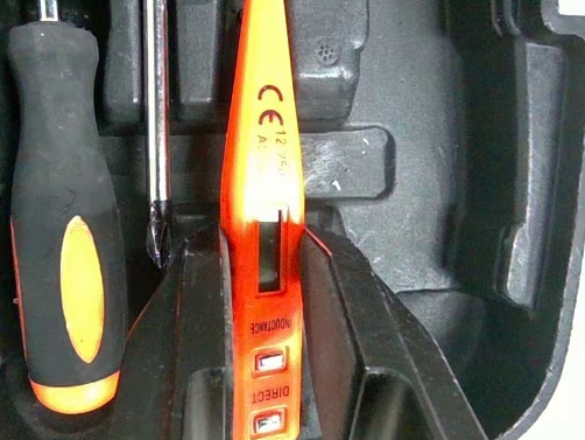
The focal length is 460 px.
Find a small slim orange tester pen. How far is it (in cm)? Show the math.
Pixel: (263, 169)
Opposite edges: (219, 196), (304, 196)
Size in the image = 304 - 219 = 85 px
Physical size: about 1.7 cm
Distance = focal length * physical size / size in the image = 460 * 1.7 / 85 = 9.2 cm
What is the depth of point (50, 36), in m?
0.091
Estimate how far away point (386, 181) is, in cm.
11.7
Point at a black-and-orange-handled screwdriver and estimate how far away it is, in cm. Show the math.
Pixel: (62, 237)
Opposite edges: (14, 178), (107, 168)
Size in the image = sqrt((107 - 14)^2 + (178 - 168)^2) = 94 px
Physical size: about 1.8 cm
Distance = focal length * physical size / size in the image = 460 * 1.8 / 94 = 8.8 cm
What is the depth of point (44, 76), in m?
0.091
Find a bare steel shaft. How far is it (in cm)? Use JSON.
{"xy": [156, 111], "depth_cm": 9.7}
